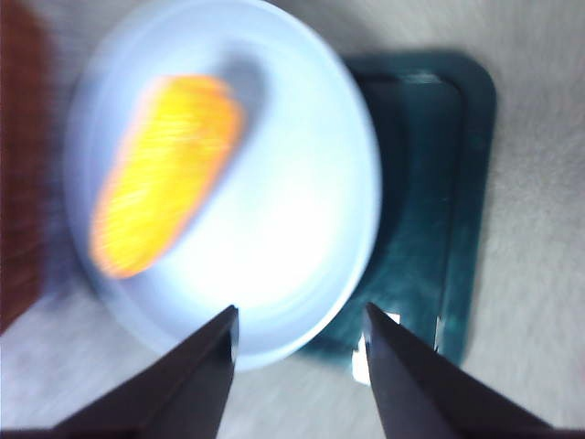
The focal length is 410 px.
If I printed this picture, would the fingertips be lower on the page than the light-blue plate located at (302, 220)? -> Yes
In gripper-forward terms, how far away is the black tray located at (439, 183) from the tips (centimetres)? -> 8.2 centimeters
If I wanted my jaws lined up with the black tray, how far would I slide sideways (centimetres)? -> 6.4 centimeters to the right
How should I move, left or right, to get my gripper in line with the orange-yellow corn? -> Left
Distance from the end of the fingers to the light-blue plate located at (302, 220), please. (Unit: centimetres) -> 10.5 centimeters
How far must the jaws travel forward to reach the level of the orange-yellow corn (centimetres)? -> 10.1 centimeters
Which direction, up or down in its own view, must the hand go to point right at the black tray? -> Up
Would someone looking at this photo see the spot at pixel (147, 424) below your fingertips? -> Yes
